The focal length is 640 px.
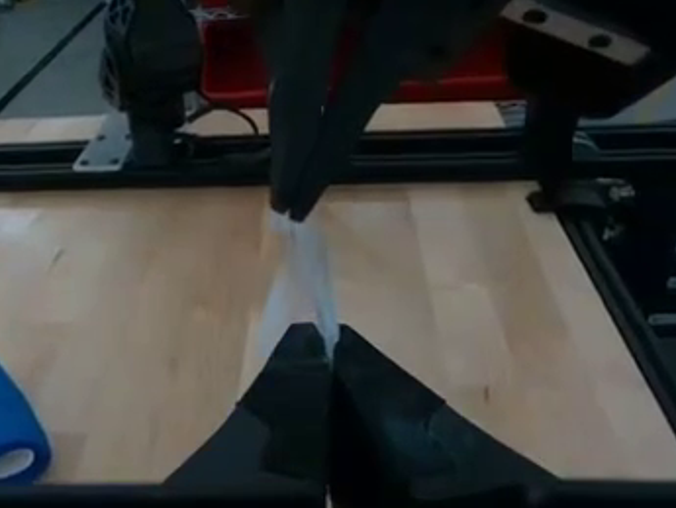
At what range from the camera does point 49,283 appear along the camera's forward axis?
0.482 meters

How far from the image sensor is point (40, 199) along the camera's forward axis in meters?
0.588

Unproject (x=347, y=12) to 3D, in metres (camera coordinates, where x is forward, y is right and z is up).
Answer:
(0.168, 0.002, 0.064)

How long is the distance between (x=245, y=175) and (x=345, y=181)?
9.5 cm

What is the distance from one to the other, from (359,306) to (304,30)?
320mm

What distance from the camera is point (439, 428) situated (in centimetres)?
7.0

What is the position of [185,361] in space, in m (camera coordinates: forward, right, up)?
(0.414, -0.102, -0.072)

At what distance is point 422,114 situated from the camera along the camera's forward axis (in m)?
0.704

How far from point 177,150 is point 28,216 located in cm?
15.4

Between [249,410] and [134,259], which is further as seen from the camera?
[134,259]

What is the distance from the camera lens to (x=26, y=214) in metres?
0.565

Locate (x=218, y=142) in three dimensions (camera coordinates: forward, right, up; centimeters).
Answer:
(63.2, -12.2, 11.3)

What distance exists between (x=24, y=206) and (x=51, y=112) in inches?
90.88

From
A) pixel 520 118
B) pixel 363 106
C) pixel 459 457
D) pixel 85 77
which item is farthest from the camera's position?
pixel 85 77

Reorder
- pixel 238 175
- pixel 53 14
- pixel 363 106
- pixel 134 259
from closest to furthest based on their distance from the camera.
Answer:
1. pixel 363 106
2. pixel 134 259
3. pixel 238 175
4. pixel 53 14

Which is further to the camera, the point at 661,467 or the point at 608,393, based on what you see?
the point at 608,393

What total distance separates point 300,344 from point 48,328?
0.402 metres

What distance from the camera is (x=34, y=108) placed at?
2.632 metres

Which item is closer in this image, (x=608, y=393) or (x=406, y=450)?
(x=406, y=450)

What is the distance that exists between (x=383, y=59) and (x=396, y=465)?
11.6cm

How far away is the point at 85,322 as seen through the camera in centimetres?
44.3

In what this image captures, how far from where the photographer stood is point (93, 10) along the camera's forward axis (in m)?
3.796

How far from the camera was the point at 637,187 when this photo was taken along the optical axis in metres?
0.602
